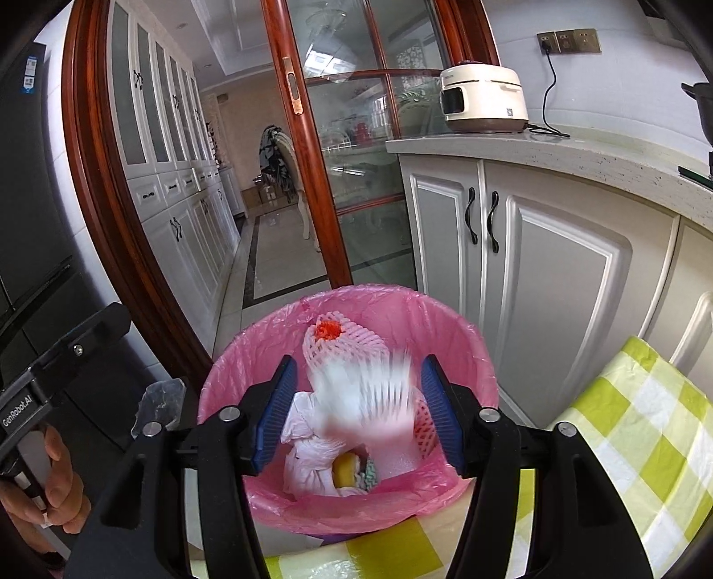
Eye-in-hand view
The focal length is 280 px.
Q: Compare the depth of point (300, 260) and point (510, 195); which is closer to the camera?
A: That would be point (510, 195).
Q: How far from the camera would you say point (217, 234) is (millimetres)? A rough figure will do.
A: It's 2116 millimetres away.
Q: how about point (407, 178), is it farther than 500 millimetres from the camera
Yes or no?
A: yes
